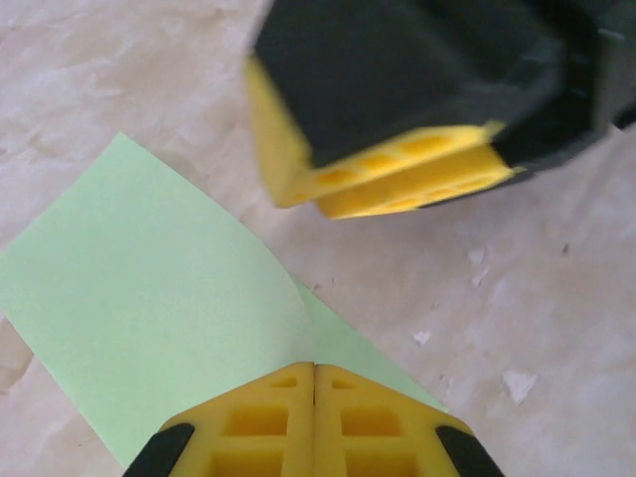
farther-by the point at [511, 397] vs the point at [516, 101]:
9 cm
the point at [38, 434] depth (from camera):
16 cm
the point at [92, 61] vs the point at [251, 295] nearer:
the point at [251, 295]
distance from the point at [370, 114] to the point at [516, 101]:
3 cm
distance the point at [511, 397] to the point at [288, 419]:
13 cm
